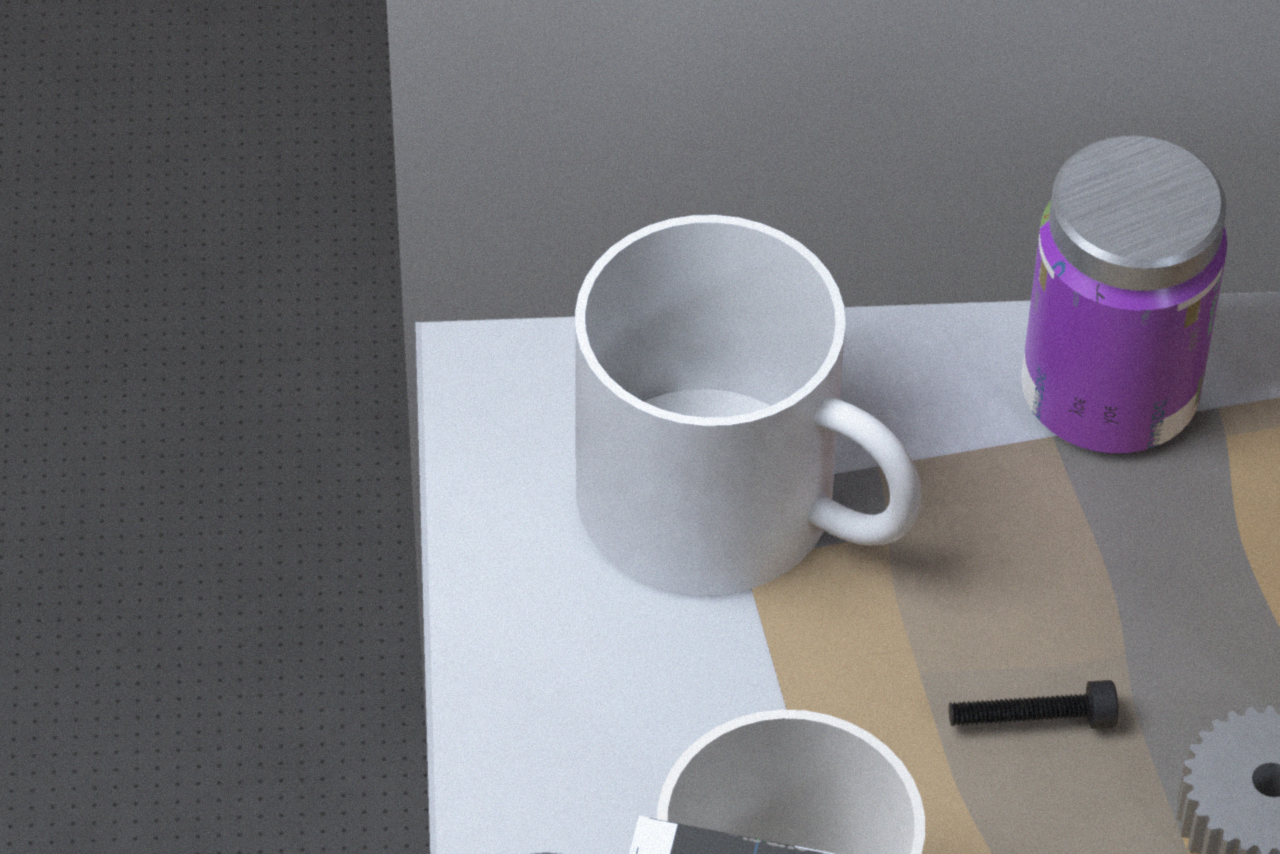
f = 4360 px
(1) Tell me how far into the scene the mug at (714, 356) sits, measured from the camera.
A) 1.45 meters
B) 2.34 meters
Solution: A
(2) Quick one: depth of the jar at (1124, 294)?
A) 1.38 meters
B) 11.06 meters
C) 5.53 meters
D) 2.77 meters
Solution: A
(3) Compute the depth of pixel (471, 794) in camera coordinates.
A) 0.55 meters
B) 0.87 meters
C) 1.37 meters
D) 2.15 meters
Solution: C
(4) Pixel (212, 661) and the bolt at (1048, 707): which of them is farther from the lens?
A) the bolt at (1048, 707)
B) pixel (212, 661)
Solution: B
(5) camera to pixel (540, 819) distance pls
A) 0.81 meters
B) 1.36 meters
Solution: B
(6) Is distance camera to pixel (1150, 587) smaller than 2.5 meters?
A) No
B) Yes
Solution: B
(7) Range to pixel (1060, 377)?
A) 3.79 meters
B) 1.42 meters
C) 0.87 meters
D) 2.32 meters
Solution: B
